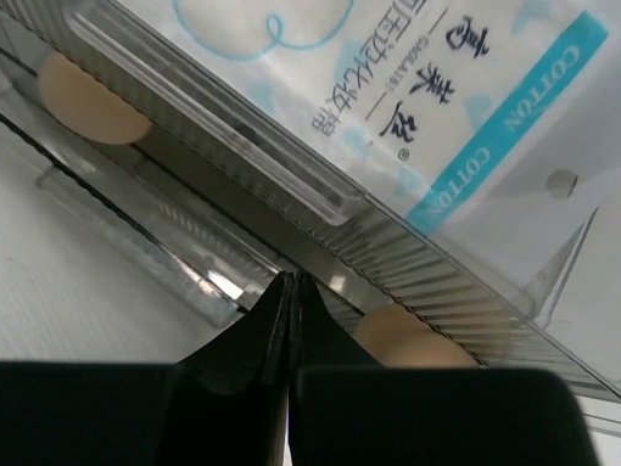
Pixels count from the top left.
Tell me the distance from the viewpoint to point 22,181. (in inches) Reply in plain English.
Seen from the camera, point 22,181 lies at a depth of 9.2 in.
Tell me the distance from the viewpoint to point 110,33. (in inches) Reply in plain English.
Seen from the camera, point 110,33 lies at a depth of 3.8 in.
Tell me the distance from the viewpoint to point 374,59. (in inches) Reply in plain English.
Seen from the camera, point 374,59 lies at a depth of 4.0 in.
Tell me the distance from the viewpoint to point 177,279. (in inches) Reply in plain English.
Seen from the camera, point 177,279 lies at a depth of 9.4 in.
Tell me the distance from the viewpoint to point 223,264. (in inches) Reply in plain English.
Seen from the camera, point 223,264 lies at a depth of 9.7 in.
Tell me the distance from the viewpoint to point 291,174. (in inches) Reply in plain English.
Seen from the camera, point 291,174 lies at a depth of 3.9 in.
